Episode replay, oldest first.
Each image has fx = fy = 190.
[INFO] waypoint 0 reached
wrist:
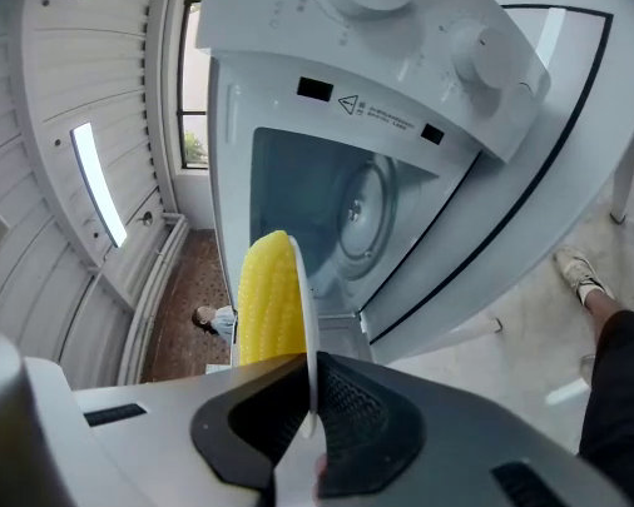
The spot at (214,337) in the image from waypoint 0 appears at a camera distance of 222.9 cm.
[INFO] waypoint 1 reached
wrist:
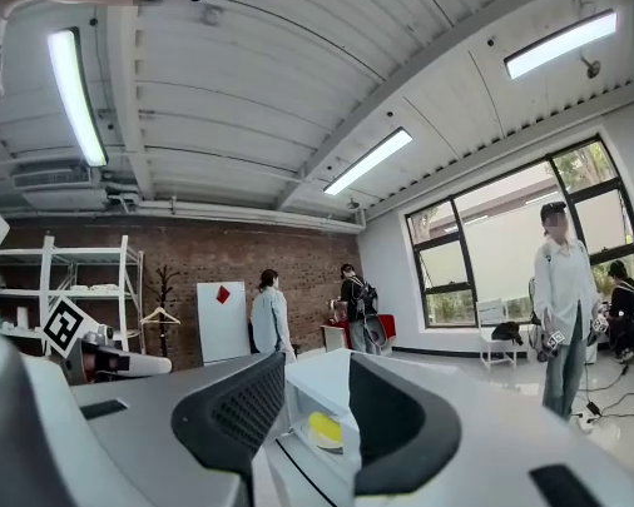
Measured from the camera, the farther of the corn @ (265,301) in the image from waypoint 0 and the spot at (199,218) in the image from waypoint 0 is the spot at (199,218) in the image from waypoint 0.
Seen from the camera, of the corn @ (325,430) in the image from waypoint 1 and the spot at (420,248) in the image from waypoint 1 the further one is the spot at (420,248) in the image from waypoint 1.
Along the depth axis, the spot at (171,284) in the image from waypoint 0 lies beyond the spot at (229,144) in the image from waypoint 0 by 244.4 cm.
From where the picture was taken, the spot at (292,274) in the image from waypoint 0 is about 10.8 cm away.
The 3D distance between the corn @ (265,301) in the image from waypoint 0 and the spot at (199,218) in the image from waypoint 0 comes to 410.7 cm.
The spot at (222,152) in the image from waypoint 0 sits 13.0 cm from the camera.
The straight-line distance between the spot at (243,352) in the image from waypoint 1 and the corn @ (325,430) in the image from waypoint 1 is 178.1 cm.
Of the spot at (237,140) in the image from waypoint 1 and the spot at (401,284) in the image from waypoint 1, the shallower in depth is the spot at (237,140) in the image from waypoint 1.
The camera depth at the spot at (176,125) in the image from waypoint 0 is 229.2 cm.
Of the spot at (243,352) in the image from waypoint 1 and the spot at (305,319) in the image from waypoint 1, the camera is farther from the spot at (305,319) in the image from waypoint 1.
